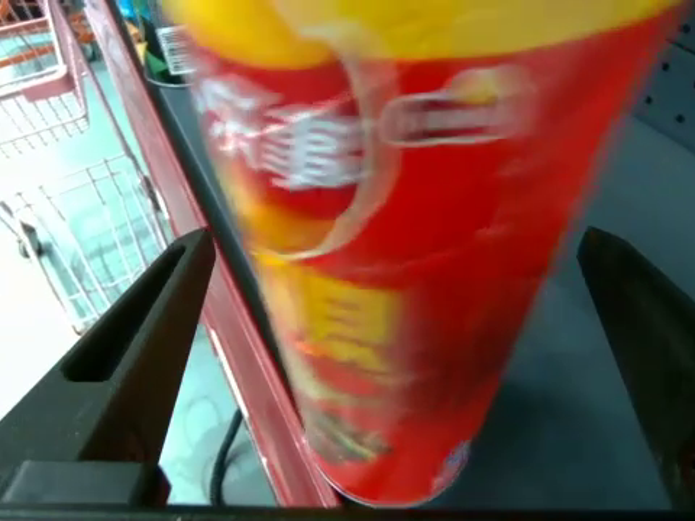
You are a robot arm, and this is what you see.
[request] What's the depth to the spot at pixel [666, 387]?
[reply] 8.6 cm
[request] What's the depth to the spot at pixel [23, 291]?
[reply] 150.6 cm
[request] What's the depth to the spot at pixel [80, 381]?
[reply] 8.1 cm
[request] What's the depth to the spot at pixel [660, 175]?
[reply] 28.5 cm
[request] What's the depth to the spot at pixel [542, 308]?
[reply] 22.4 cm
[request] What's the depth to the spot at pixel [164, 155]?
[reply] 31.1 cm
